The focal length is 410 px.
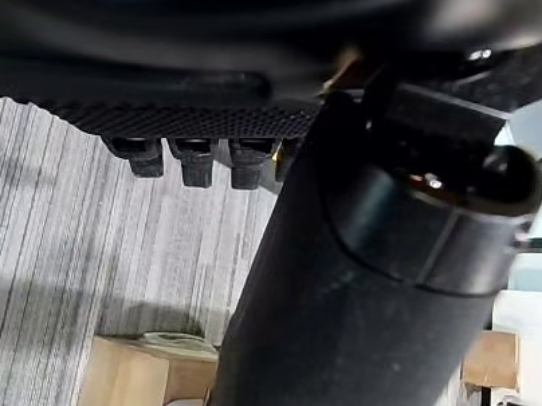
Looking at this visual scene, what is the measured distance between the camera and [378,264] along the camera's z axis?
67mm

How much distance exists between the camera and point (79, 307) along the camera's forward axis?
0.560 meters

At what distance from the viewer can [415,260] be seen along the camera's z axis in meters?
0.066

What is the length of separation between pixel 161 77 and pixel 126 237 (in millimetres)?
608

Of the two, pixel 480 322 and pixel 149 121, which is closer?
pixel 480 322

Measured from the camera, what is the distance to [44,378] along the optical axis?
0.517m

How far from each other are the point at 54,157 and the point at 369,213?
1.908ft

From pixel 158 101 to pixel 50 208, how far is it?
0.547 meters

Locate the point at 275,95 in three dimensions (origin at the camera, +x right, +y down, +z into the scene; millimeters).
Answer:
(1, -18, 70)

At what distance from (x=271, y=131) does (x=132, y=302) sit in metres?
0.605

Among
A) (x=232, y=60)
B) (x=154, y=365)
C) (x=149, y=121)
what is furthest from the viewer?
(x=154, y=365)

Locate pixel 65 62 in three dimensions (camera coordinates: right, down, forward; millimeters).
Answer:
(-31, -21, 58)

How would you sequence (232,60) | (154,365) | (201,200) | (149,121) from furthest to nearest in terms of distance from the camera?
1. (201,200)
2. (154,365)
3. (149,121)
4. (232,60)

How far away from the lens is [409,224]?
64 millimetres

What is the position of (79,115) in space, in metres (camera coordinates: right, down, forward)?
(-0.044, -0.020, 0.091)

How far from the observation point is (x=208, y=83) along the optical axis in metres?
0.065

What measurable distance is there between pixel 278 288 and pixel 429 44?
46mm

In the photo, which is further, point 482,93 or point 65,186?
point 65,186

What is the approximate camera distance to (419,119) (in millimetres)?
66

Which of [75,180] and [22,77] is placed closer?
[22,77]

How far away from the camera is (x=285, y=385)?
0.078 m

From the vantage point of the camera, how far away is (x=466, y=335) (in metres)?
0.075
